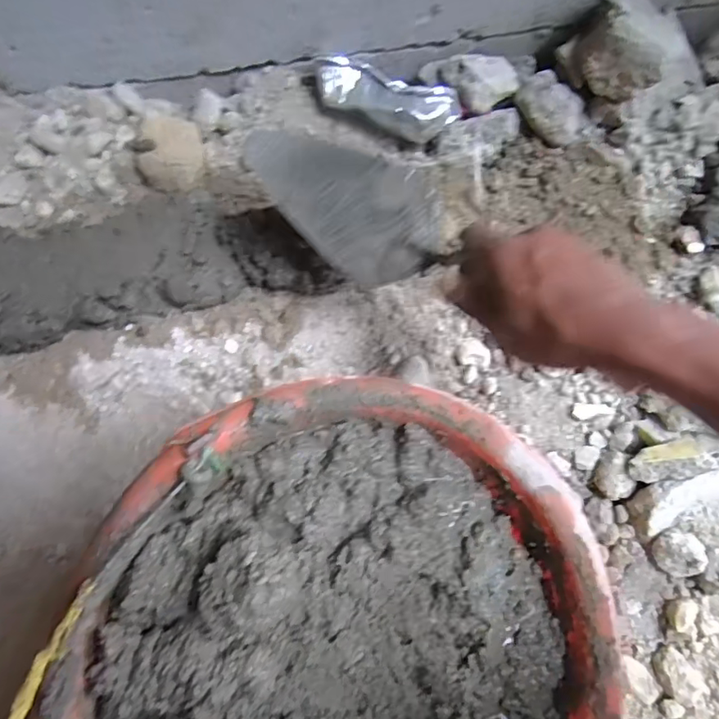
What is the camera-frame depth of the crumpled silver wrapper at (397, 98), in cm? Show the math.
Edge pixels: (314, 72), (461, 117)
True size across the view ≈ 14.8 cm
Size in the image = √((461 − 314)² + (117 − 72)²) = 154 px
Focal length ≈ 530 px
Depth = focal length × true size ÷ size in the image = 530 × 14.8 ÷ 154 = 50.9 cm
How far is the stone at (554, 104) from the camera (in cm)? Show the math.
Edge pixels: (534, 73), (579, 142)
True size across the view ≈ 8.3 cm
Size in the image = √((579 − 534)² + (142 − 73)²) = 82 px
Depth = focal length × true size ÷ size in the image = 530 × 8.3 ÷ 82 = 53.6 cm
